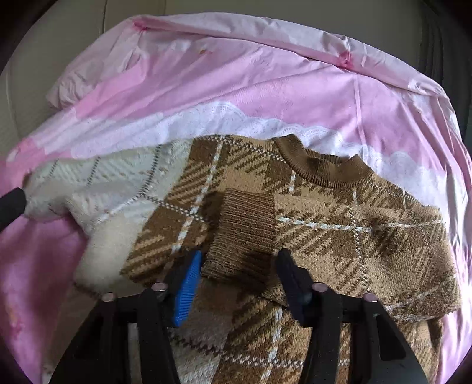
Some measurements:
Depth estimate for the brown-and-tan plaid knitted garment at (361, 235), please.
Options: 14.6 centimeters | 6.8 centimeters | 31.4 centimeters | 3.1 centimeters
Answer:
14.6 centimeters
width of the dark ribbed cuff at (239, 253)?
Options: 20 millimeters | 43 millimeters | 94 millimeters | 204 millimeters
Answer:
43 millimeters
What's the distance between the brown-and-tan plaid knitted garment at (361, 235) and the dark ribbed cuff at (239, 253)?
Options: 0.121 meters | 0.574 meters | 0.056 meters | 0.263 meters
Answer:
0.121 meters
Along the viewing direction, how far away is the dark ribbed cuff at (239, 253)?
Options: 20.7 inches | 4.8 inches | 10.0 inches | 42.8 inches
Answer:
4.8 inches
